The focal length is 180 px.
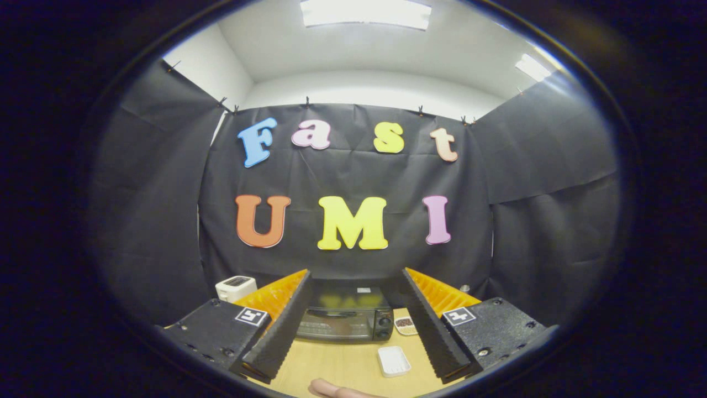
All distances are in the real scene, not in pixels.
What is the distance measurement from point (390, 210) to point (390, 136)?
1.716 ft

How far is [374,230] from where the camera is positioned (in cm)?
87.9

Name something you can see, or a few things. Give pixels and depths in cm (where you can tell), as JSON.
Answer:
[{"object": "pale wooden table", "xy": [337, 365]}, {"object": "white rectangular tray", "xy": [394, 361]}, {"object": "black toaster oven", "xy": [342, 319]}, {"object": "white slot toaster", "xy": [235, 287], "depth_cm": 51.2}]

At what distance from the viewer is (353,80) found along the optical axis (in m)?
1.19

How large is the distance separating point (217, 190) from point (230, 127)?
0.56 m

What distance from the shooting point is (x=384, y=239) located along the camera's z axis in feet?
2.85

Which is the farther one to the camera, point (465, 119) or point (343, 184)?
point (465, 119)

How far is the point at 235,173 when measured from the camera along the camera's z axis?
84.6 cm

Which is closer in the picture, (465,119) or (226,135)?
(226,135)

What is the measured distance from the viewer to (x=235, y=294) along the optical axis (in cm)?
47.3

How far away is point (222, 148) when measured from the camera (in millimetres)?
859

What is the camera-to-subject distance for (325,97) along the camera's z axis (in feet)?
3.62

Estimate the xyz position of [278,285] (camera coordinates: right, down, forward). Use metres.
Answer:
(-0.058, 0.069, 0.105)

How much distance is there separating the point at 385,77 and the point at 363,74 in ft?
0.69

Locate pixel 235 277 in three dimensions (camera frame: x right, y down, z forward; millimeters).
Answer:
(-596, 417, 623)

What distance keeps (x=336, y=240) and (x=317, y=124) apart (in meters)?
0.78

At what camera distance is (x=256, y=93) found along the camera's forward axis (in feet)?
3.63
